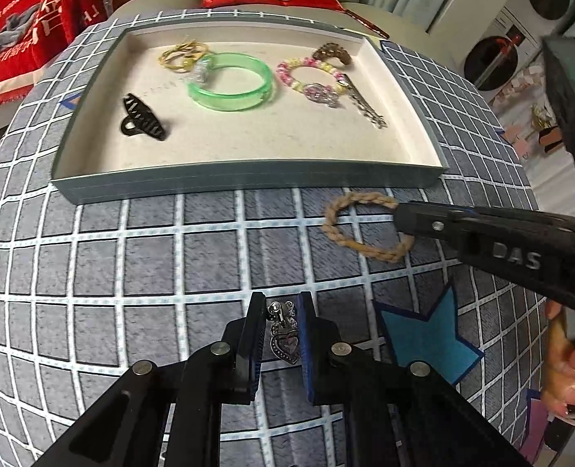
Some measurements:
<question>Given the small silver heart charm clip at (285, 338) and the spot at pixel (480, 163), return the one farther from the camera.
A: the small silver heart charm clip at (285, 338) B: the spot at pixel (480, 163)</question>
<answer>B</answer>
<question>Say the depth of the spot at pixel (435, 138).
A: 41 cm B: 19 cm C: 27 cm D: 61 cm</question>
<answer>B</answer>
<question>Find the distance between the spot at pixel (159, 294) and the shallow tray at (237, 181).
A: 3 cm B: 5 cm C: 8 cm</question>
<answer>C</answer>
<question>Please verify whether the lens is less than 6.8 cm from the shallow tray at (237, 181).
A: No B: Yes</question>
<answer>A</answer>
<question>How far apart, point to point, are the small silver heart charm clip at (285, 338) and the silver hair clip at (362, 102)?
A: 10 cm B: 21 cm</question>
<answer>B</answer>
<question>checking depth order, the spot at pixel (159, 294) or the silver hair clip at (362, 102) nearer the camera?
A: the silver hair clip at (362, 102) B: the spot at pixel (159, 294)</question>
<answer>B</answer>
